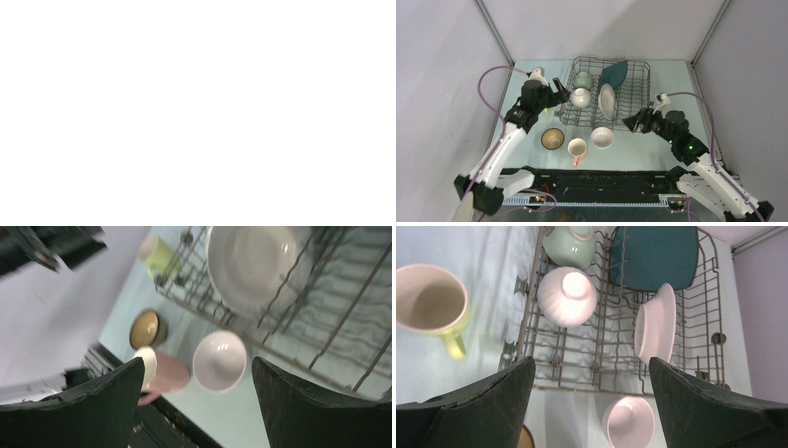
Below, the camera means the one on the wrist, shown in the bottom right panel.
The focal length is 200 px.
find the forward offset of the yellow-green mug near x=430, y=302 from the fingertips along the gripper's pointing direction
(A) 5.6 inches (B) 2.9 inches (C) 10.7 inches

A

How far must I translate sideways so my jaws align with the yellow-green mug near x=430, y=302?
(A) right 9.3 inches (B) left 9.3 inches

B

